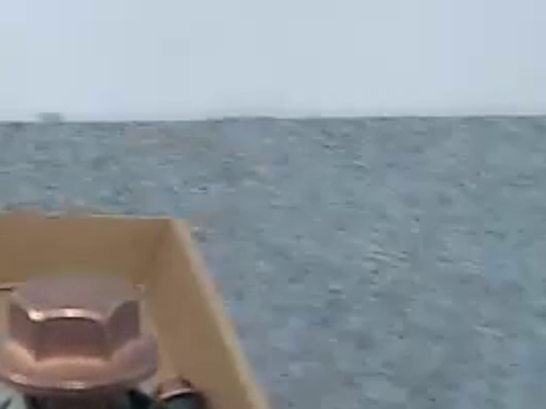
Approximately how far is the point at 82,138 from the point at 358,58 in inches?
6.62

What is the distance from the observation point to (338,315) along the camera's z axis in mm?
409

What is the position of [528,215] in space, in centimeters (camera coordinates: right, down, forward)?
(13.9, 0.7, 53.1)

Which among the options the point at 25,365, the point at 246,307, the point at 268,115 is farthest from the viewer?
the point at 268,115

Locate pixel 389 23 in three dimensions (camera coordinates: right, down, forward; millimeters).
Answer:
(63, -99, 532)

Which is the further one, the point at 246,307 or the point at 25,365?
the point at 246,307

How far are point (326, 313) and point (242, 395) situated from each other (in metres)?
0.11

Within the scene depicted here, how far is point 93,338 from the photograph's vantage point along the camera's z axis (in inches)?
4.12

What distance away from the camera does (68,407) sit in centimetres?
10.6

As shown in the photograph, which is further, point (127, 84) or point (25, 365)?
point (127, 84)

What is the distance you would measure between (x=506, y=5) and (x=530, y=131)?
0.09 metres

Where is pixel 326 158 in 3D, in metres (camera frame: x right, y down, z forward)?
(0.029, -0.025, 0.518)

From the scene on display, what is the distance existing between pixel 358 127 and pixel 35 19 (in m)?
0.21

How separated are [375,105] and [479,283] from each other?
0.488 ft

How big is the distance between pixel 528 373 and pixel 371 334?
0.235 feet

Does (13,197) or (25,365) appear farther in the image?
(13,197)

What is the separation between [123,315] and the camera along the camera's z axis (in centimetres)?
10.8

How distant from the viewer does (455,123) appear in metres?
0.60

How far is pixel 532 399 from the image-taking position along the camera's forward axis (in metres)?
0.40

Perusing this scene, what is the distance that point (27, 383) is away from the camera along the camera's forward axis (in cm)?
10.3

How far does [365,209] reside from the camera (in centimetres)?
48.7

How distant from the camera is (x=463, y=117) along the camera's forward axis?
60.8 cm

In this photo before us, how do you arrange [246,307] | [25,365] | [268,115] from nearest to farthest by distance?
[25,365], [246,307], [268,115]
